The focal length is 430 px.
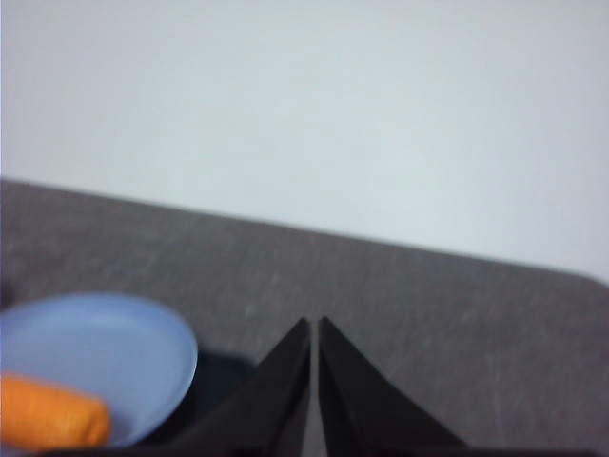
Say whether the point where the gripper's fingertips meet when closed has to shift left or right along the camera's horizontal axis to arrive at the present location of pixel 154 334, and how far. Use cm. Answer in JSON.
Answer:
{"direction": "left", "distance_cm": 15.8}

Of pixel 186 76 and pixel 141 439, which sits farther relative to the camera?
pixel 186 76

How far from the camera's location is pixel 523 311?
2.031 feet

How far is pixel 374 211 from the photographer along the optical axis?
2.481 ft

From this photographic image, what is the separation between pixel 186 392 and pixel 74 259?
29.2 centimetres

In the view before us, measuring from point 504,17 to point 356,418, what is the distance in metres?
0.697

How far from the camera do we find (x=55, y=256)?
0.567 meters

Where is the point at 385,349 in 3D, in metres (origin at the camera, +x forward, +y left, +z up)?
(0.490, -0.084, -0.140)

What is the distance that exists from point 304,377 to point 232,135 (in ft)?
2.205

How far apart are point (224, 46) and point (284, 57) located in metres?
0.095

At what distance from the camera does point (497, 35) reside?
2.069 feet

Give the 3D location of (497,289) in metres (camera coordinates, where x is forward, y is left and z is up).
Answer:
(0.668, -0.287, -0.097)

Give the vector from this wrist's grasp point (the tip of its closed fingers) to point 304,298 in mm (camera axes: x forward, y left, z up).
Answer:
(440, 10, -64)

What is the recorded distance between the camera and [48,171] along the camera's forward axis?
791 mm

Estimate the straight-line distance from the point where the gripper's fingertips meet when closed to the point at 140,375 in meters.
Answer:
0.326

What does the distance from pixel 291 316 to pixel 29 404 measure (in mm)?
285

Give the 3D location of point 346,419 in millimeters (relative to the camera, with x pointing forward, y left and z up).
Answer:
(74, -6, -33)

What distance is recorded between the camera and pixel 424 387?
1.452 feet

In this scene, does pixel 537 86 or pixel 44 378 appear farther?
pixel 537 86

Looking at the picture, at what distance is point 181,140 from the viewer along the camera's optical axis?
74.1 cm

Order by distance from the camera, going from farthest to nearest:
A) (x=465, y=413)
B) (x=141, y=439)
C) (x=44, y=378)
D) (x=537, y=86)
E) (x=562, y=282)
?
(x=562, y=282) → (x=537, y=86) → (x=465, y=413) → (x=44, y=378) → (x=141, y=439)

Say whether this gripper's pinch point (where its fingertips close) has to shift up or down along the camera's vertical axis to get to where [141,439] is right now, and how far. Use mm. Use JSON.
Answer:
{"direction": "down", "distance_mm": 133}

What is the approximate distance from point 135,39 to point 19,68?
0.218 meters

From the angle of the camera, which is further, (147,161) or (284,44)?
(147,161)

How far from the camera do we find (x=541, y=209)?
725 mm

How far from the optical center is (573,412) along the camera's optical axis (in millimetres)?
440

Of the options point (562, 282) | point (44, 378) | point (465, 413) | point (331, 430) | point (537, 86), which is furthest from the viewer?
point (562, 282)
